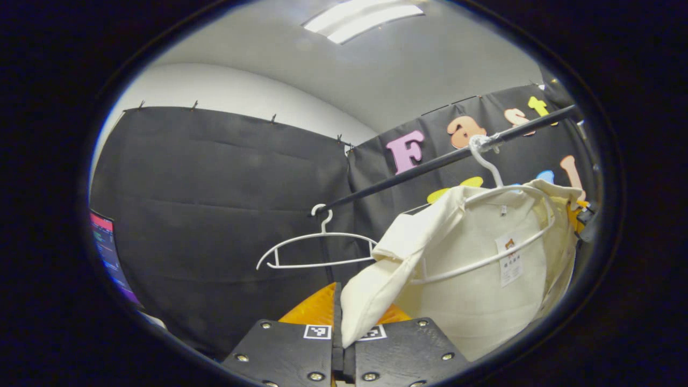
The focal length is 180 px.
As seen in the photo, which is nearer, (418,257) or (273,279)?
(418,257)

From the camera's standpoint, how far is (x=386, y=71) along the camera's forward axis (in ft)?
5.27

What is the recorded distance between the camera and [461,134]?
0.79m

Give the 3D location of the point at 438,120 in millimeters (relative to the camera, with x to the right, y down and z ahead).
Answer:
(644, -577, 918)

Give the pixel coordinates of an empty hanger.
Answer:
(317,250)

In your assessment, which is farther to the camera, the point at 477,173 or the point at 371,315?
the point at 477,173

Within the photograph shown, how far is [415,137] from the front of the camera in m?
1.03

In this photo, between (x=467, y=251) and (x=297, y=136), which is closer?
(x=467, y=251)

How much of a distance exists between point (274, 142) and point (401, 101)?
6.837 feet

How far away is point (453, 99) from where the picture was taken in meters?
1.79

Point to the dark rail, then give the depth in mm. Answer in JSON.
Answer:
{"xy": [429, 164], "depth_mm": 266}

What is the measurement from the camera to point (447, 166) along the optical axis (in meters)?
0.82

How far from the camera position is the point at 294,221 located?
2.839 ft

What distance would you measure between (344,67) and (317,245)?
2.28 meters

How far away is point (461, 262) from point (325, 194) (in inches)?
38.51

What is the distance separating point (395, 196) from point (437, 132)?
56.4 centimetres

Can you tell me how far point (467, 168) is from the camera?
721mm

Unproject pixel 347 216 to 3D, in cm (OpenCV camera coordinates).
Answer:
(3.0, 15.3, 111.7)

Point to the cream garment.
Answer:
(477, 305)

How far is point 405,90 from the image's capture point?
187.6 centimetres
